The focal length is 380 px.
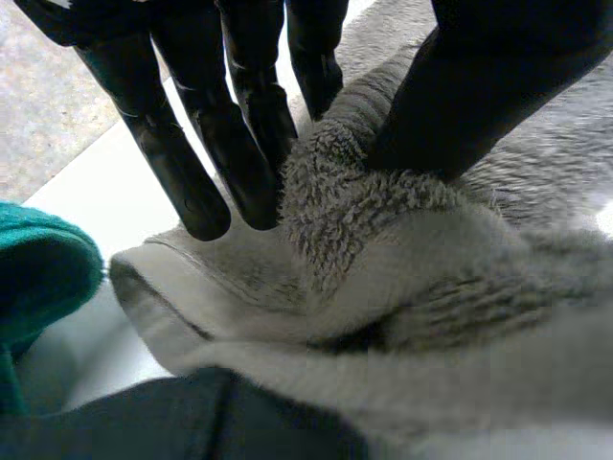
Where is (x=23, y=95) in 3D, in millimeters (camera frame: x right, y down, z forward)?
(-357, -174, 469)

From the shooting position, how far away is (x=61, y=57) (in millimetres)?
479

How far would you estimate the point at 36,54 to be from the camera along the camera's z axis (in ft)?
1.522

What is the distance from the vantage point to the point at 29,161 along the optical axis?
494 mm

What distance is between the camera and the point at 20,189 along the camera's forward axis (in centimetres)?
49.8

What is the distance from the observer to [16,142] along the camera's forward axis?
1.574ft

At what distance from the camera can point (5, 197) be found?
0.490 m

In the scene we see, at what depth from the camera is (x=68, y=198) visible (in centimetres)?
44.8

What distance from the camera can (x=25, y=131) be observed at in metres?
0.481

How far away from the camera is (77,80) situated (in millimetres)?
496
